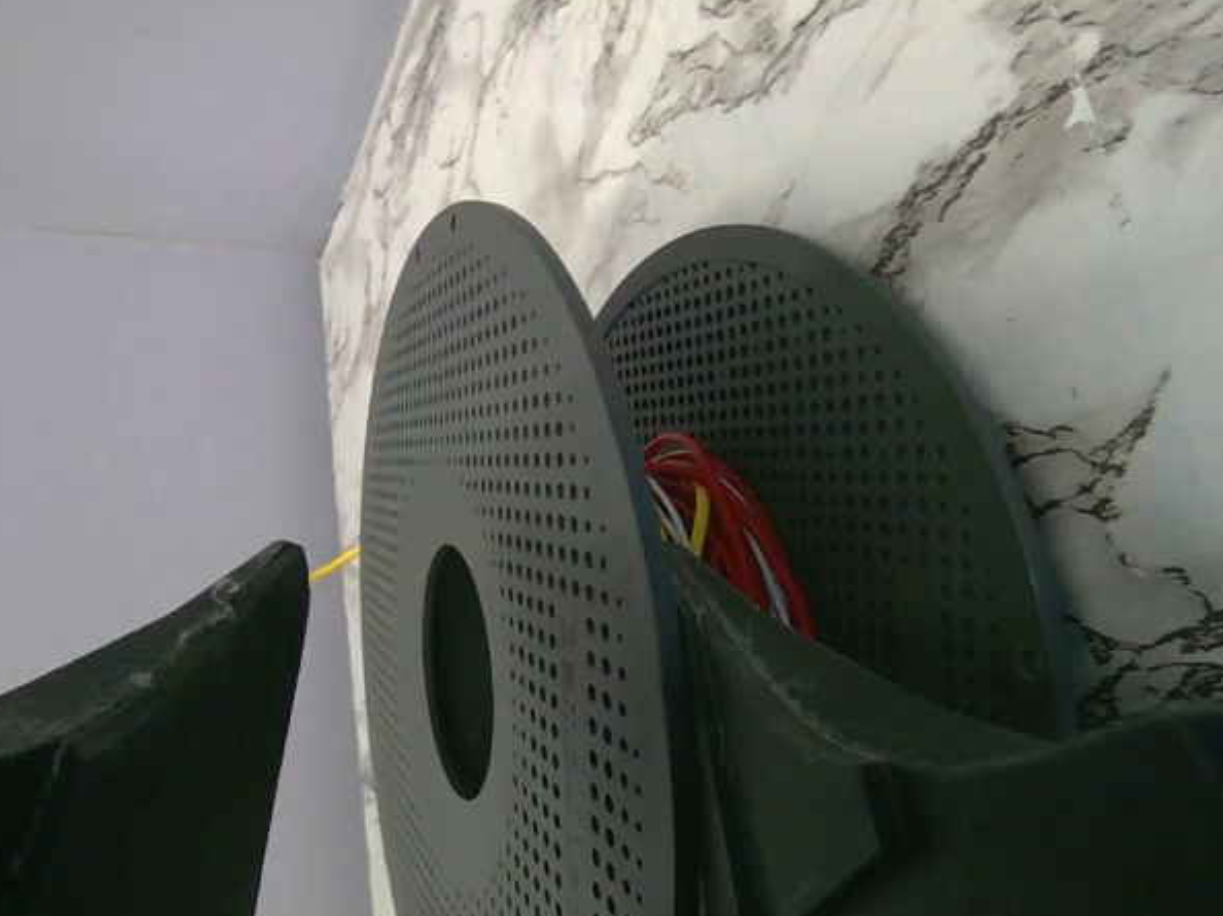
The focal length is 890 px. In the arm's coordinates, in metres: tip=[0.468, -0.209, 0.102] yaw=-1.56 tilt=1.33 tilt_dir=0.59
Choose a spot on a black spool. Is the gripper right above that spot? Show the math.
Black spool: pixel (505, 562)
Going straight down, the gripper lands at: (538, 557)
Offset right in the image ≈ -0.015 m
Offset up in the image ≈ -0.002 m
Image right, in the arm's axes = (cos(yaw), sin(yaw)) = (cos(-1.56), sin(-1.56)) = (0.011, -1.000)
Image up, in the arm's axes = (-sin(yaw), cos(yaw)) = (1.000, 0.011)
Move = offset right × image right + offset up × image up = -0.015 × (0.011, -1.000) + (-0.002) × (1.000, 0.011) = (-0.002, 0.015) m
New position = tip + move = (0.468, -0.209) + (-0.002, 0.015) = (0.466, -0.194) m
Distance to move = √((-0.002)² + 0.015²) = 0.015 m
Lined up (within 0.02 m)? 0.015 < 0.02, so yes
